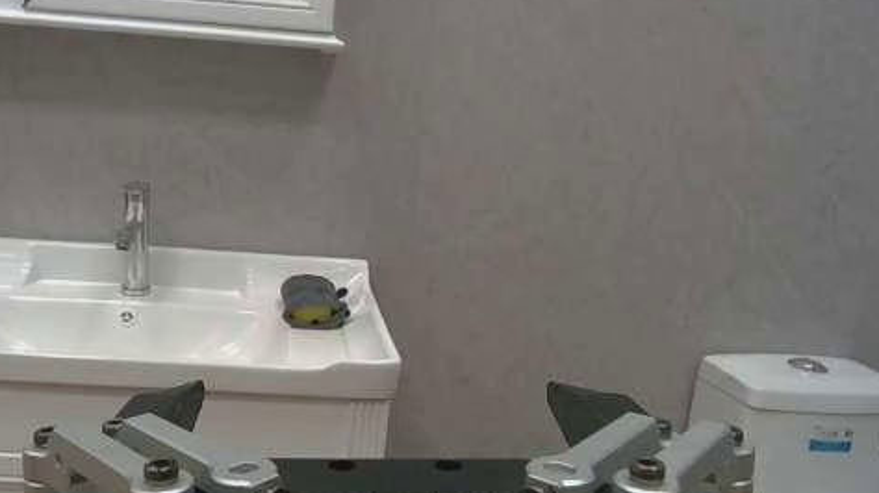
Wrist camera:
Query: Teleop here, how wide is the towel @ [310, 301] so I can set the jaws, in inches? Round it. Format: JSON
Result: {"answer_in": 4}
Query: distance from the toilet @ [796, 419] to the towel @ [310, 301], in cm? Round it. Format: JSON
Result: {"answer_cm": 89}
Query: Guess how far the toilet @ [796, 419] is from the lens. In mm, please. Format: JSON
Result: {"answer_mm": 1271}
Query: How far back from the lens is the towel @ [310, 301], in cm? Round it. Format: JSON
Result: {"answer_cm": 114}
